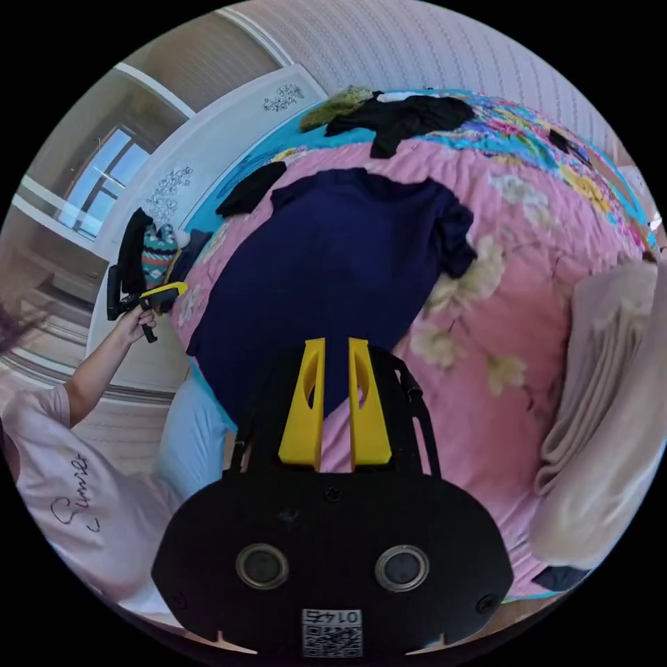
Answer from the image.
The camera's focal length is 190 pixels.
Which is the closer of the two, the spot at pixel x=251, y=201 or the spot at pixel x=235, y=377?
The spot at pixel x=235, y=377 is closest.

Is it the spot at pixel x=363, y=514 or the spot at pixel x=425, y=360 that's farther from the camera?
Farther: the spot at pixel x=425, y=360

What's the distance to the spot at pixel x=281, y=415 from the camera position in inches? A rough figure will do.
About 3 inches from the camera.

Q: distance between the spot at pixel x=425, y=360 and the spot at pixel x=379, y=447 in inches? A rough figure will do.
8 inches

